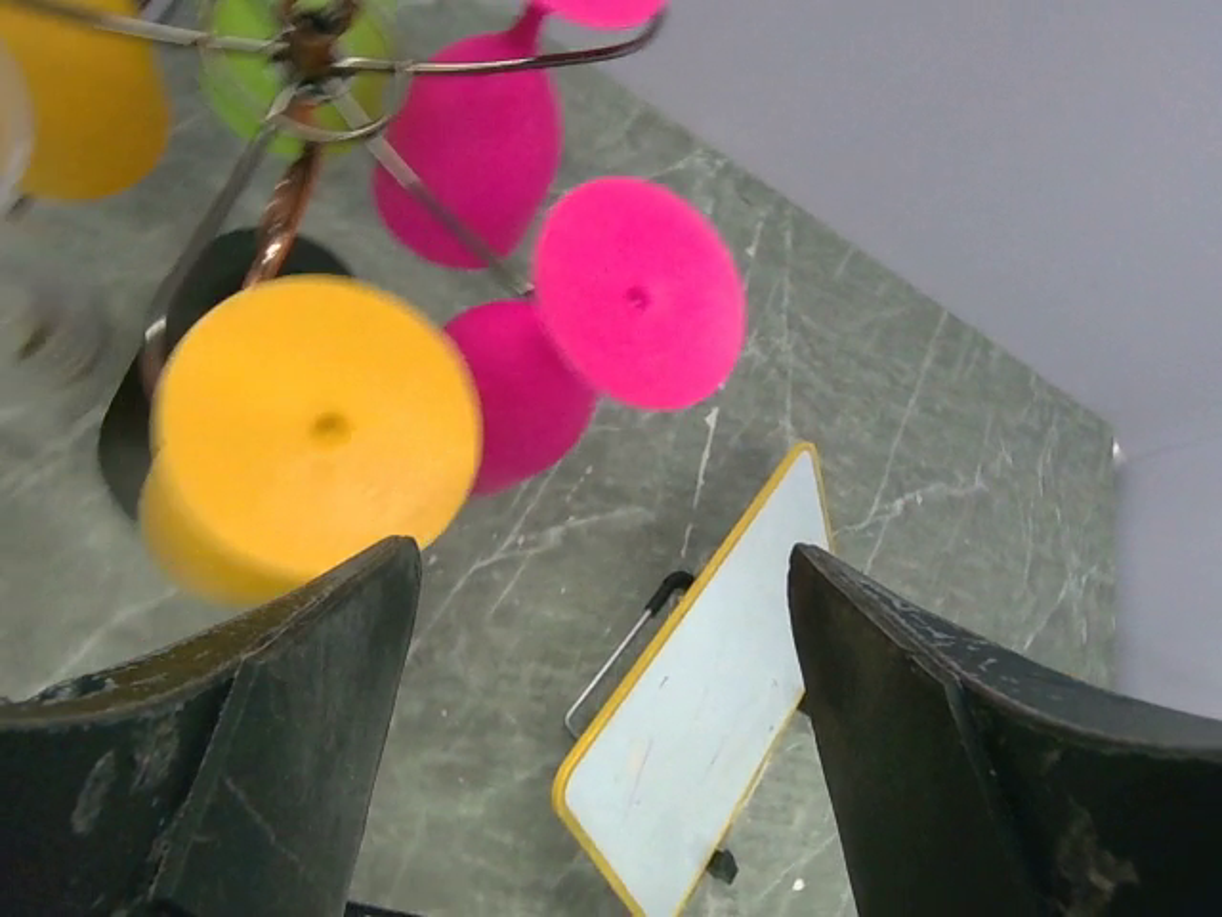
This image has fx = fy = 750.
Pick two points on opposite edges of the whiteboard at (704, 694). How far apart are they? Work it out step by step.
Physical size: about 29.7 cm
Endpoints: (601, 872), (822, 494)
Size in the image = sqrt((822 - 601)^2 + (872 - 494)^2) = 438 px
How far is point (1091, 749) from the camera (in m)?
0.061
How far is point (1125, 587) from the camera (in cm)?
93.2
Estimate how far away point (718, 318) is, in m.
0.242
